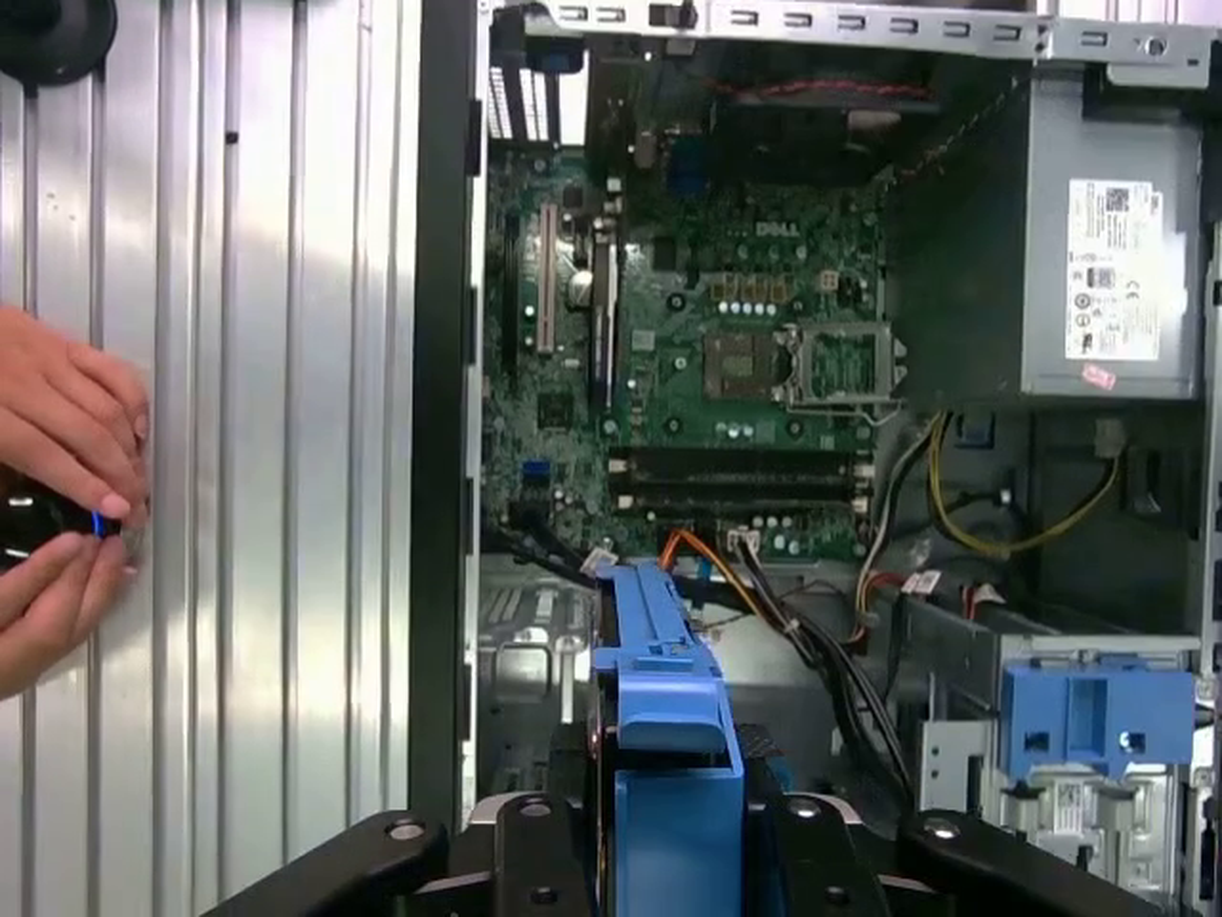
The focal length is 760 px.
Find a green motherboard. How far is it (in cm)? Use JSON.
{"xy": [749, 352], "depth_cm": 46.3}
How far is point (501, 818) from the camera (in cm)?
11.0
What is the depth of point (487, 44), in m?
0.303
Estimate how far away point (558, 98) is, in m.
0.386
